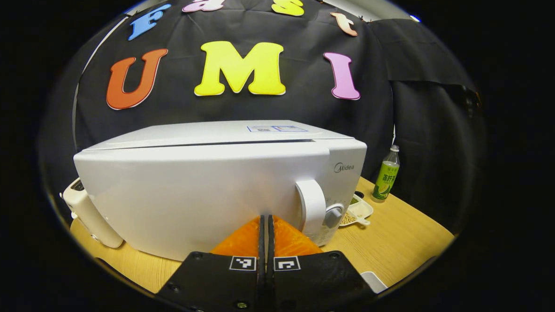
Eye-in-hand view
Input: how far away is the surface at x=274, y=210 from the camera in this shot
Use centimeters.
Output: Its depth is about 13.9 cm.
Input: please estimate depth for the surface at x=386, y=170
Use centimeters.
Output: It's about 33.5 cm away.
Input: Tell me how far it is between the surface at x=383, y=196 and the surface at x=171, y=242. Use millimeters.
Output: I get 506 mm.
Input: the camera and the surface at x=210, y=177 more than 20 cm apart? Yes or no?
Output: No.
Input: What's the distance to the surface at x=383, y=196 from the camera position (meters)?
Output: About 0.354 m from the camera.
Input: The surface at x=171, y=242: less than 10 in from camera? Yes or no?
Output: Yes.
